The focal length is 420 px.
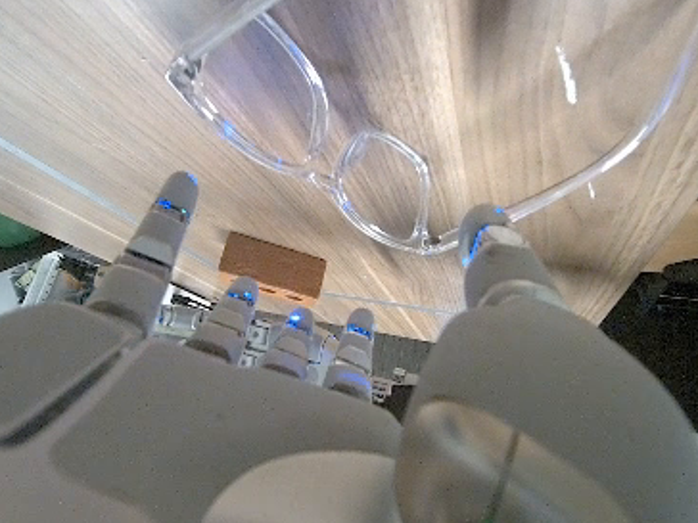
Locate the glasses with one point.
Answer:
(405, 158)

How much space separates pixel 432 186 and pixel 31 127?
28.0 cm

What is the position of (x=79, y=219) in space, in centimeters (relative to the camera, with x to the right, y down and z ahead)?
(-31.7, -4.6, 50.9)

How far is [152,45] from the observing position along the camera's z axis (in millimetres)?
193

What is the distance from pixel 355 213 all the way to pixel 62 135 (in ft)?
0.695

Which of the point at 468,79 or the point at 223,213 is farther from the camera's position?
the point at 223,213

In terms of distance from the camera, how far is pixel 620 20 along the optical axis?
130mm

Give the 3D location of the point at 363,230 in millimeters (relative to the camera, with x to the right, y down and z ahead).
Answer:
(12, -22, 332)

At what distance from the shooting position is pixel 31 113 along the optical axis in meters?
0.283

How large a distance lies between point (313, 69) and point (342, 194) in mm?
106

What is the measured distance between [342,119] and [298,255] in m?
0.226

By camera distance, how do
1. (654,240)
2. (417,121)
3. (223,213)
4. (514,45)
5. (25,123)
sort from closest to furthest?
(514,45), (417,121), (654,240), (25,123), (223,213)

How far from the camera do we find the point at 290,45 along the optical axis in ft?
0.563

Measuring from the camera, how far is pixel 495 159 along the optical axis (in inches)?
8.26

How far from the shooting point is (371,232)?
330 mm

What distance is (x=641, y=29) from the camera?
131mm

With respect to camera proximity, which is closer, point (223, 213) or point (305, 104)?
point (305, 104)

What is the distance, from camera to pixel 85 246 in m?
0.659
